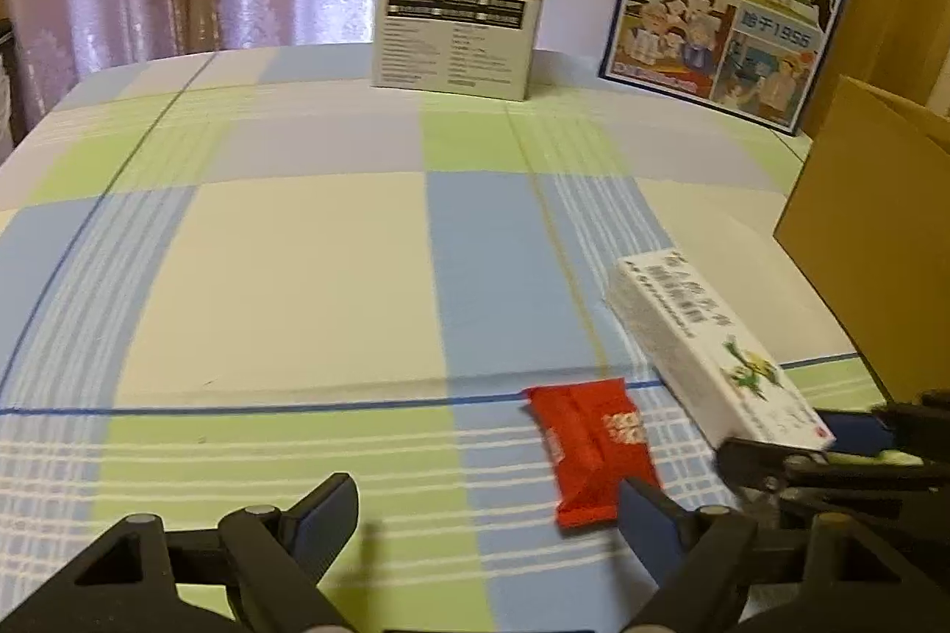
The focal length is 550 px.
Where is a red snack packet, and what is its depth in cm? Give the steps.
Position in the image: (593, 449)
Edges: (552, 461), (644, 438)
Span in pixels = sqrt((644 - 552)**2 + (461 - 438)**2) = 95 px
Physical span ~ 3.6 cm
Depth = focal length * physical span / span in pixels = 550 * 3.6 / 95 = 20.8 cm
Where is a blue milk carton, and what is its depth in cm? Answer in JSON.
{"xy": [736, 1], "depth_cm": 40.9}
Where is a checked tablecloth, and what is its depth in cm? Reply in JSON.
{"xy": [309, 295], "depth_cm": 24.6}
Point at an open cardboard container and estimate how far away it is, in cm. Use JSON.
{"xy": [927, 295], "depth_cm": 21.6}
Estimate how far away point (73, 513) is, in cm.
15.5
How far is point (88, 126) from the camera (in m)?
0.34
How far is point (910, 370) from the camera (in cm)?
23.3
